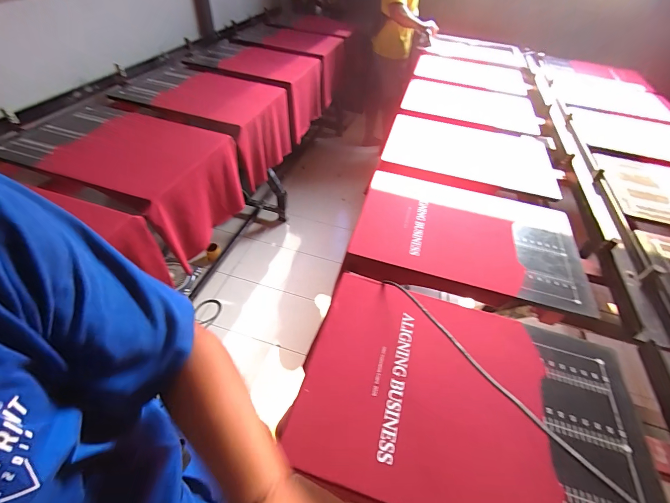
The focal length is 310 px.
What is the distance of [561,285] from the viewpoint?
30.76 inches

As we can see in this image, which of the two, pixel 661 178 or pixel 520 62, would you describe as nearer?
pixel 661 178

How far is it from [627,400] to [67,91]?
6.736 feet

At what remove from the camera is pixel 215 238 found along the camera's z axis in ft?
6.800

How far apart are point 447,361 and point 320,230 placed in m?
1.691

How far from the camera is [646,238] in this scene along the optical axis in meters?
0.933

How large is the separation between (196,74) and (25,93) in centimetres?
71.0

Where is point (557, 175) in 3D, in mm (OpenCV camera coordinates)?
(851, -291, 1194)

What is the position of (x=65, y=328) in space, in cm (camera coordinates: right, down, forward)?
(-18.4, 5.2, 21.3)

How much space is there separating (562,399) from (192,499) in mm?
636

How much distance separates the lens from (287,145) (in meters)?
1.664

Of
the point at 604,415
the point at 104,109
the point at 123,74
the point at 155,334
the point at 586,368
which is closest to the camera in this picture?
the point at 155,334

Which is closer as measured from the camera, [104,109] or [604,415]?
[604,415]

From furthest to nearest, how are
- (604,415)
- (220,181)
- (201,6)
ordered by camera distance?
(201,6) > (220,181) > (604,415)

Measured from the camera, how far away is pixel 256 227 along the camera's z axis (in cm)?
218.5

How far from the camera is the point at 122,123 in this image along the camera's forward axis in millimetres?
1207

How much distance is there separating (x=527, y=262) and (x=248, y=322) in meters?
1.339

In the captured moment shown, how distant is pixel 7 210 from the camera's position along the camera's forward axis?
0.179 m

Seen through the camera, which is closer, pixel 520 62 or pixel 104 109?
pixel 104 109

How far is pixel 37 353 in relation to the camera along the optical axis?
0.629 feet

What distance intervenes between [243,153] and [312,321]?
89.1 centimetres

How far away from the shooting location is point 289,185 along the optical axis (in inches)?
107.74

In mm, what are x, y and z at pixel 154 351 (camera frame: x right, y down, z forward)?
(-158, 88, 274)
